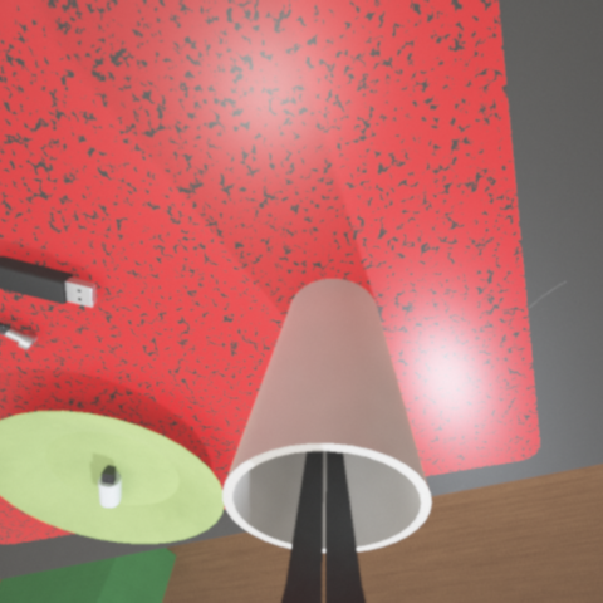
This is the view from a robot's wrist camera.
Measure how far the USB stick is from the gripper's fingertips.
~153 millimeters
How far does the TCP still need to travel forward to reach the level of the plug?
~67 millimeters
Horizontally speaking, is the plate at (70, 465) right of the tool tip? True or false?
False
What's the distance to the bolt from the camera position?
~213 millimeters
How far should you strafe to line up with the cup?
Right: 2 millimeters
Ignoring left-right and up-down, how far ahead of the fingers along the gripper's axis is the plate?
~80 millimeters
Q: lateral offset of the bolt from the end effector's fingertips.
Left: 167 millimeters
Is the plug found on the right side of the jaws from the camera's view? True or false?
False
